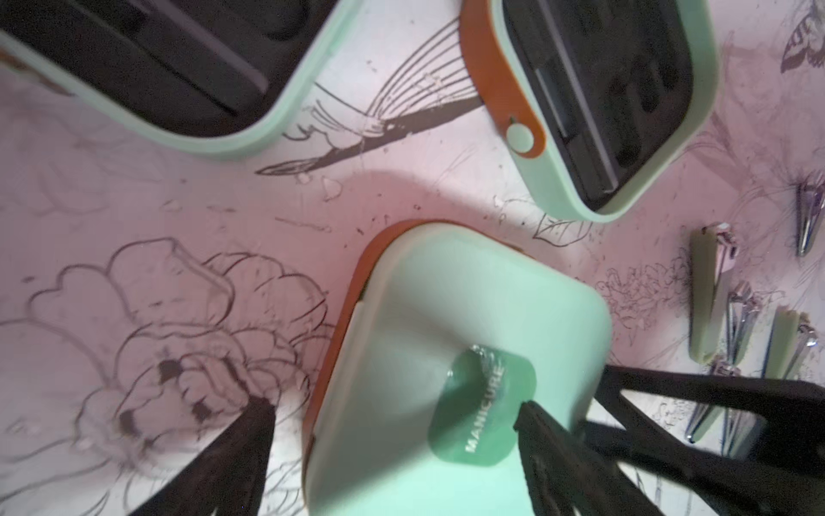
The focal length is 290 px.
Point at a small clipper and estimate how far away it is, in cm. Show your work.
Position in the image: (714, 250)
Endpoints: (713, 359), (714, 224)
Size in pixels = √((714 − 713)² + (359 − 224)²) = 135 px
Physical size ≈ 8.4 cm
Distance from the camera = focal length × physical size ÷ size in pixels = 290 × 8.4 ÷ 135 = 18.0 cm
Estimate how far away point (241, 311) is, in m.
0.094
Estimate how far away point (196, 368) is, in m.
0.092
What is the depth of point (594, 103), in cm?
11.6
